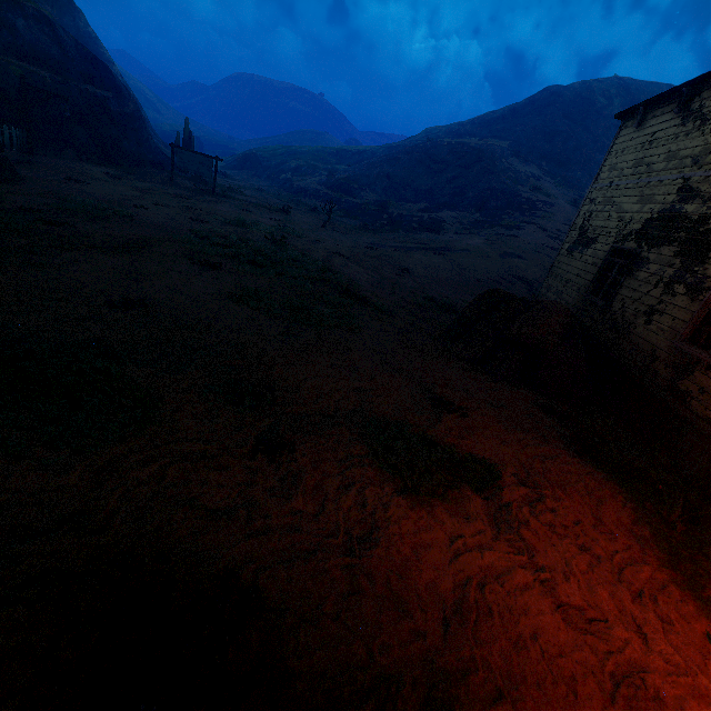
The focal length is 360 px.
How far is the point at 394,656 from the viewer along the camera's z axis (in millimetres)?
2545

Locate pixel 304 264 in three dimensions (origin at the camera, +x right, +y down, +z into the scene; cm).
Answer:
(-179, -321, 1261)

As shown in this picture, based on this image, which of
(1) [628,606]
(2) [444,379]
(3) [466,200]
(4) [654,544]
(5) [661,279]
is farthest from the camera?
(3) [466,200]

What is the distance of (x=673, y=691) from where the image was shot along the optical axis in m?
2.85

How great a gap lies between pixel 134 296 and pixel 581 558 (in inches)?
313

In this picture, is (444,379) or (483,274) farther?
(483,274)

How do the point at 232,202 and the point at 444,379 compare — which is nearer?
the point at 444,379

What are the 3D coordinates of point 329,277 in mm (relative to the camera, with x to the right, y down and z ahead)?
(-867, -2602, 11812)

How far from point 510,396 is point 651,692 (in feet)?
15.9

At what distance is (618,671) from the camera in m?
2.89

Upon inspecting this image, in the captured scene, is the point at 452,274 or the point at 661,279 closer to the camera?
the point at 661,279

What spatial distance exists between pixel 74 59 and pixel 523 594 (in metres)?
33.8

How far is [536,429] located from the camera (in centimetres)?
626

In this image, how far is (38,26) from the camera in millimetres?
20469

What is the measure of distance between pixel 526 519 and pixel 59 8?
5243 centimetres

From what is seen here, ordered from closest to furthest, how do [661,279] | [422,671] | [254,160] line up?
[422,671] → [661,279] → [254,160]

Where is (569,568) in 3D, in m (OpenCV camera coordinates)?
(2.21, 2.19, 3.67)

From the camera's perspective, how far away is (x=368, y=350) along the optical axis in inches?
289

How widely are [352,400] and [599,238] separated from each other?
32.5 feet

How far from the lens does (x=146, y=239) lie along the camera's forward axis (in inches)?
388

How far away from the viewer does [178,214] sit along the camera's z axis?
45.5 feet

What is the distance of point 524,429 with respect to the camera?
6.15m

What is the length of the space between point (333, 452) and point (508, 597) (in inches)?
86.7
